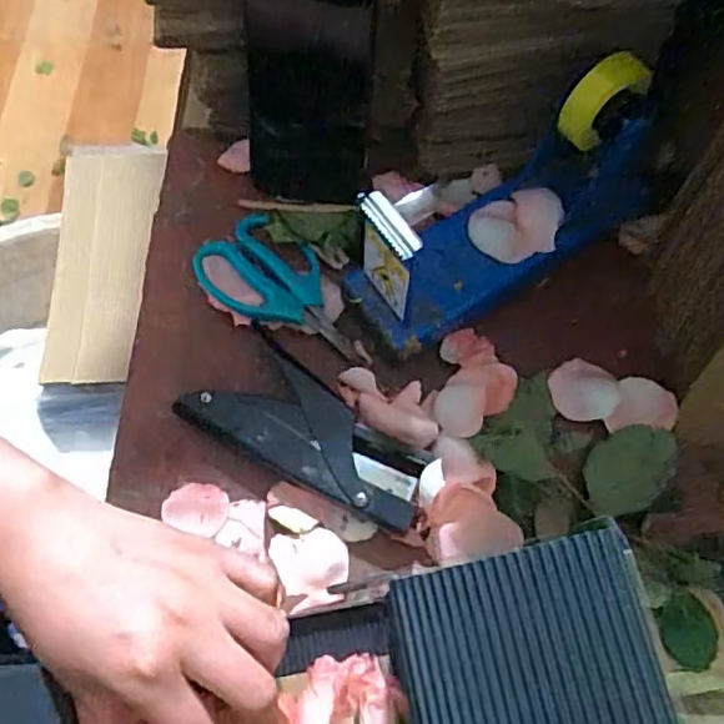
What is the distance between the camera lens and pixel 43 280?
3.613 ft

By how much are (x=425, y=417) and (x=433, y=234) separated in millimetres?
115

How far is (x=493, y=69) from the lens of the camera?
431mm

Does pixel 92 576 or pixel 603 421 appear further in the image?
pixel 603 421

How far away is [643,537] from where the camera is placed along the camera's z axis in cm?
41.1

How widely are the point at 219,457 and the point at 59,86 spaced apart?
149.1cm

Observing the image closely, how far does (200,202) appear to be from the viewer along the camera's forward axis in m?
0.505

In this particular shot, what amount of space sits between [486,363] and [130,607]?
0.802ft

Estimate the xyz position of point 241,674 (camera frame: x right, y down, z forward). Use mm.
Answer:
(-50, 130, 297)

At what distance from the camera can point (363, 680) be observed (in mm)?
299

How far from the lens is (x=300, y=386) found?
433 millimetres

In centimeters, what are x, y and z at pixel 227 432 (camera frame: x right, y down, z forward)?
(-7.9, 4.1, 41.8)

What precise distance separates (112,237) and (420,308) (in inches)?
12.42

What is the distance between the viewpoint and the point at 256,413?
0.422 m

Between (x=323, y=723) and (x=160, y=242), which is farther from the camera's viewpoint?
(x=160, y=242)

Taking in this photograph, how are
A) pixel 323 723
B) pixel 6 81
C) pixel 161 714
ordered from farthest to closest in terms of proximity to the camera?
pixel 6 81 → pixel 323 723 → pixel 161 714

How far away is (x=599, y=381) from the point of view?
0.439 meters

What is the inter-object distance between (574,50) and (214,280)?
0.262 metres

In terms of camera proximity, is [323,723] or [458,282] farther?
[458,282]

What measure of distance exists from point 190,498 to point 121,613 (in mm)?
126

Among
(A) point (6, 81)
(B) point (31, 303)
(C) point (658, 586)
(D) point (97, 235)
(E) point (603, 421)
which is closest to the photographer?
(C) point (658, 586)

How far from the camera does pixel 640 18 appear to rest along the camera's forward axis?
0.408 metres

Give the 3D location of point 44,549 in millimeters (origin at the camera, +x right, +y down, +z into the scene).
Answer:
(-136, 80, 304)
